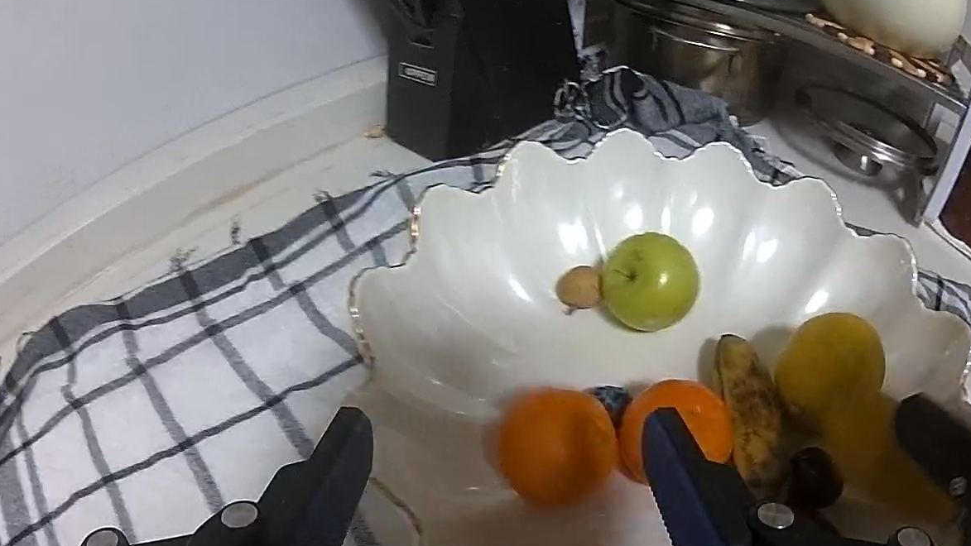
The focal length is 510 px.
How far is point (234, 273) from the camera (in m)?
0.29
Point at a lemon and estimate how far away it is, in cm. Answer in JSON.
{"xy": [832, 359], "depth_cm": 18.3}
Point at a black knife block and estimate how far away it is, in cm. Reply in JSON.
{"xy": [473, 79], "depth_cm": 34.5}
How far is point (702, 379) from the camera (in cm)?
23.4
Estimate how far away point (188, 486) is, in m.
0.20
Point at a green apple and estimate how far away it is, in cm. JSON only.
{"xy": [647, 284], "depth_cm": 23.2}
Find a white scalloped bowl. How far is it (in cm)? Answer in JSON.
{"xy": [463, 325], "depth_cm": 23.7}
